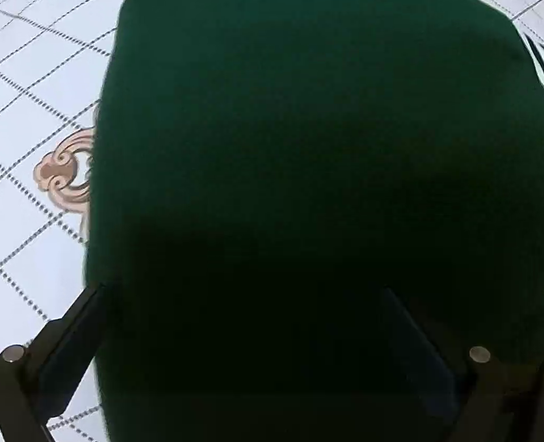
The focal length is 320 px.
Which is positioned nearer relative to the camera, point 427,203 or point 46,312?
point 427,203

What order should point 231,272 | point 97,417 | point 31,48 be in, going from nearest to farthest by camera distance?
1. point 231,272
2. point 97,417
3. point 31,48

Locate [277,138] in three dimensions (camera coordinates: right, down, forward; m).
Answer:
(0.002, -0.031, 0.116)

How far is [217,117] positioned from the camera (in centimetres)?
11.5

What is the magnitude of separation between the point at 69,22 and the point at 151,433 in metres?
0.286

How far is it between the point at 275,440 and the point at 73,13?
1.040 feet

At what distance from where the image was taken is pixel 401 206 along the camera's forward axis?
0.119m

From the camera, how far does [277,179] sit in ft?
0.380

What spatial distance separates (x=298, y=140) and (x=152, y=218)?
0.201ft

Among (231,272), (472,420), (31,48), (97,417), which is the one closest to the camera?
(472,420)

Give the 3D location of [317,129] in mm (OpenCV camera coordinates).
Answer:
(18, -35, 118)

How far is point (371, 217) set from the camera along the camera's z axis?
118 mm

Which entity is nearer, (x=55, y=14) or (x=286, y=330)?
(x=286, y=330)

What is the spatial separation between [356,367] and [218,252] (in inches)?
2.80

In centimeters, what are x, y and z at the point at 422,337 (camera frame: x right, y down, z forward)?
(4.3, 3.3, 8.0)

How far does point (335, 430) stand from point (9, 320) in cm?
19.5

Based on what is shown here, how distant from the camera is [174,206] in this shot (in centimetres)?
11.2

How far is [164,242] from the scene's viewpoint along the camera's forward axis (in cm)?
11.2

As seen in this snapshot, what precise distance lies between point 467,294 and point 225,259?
10.8 cm

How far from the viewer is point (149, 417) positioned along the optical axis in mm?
114

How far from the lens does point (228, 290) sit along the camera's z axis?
0.114 m

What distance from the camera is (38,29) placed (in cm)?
18.0

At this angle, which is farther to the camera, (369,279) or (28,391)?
(369,279)
